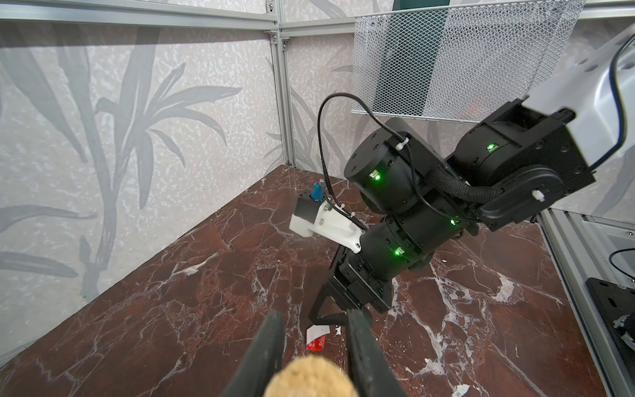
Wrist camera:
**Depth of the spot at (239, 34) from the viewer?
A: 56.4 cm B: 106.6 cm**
A

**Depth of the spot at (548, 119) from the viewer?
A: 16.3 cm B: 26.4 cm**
A

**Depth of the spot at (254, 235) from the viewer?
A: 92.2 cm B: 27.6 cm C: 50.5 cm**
C

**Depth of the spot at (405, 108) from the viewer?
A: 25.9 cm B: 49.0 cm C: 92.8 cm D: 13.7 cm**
B

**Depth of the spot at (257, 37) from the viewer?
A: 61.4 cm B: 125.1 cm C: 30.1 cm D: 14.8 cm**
A

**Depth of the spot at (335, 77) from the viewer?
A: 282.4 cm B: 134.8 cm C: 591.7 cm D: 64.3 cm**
D

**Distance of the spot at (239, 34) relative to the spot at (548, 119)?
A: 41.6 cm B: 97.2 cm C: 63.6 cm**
C

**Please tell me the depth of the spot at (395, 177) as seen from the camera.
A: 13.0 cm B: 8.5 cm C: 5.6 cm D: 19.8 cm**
D

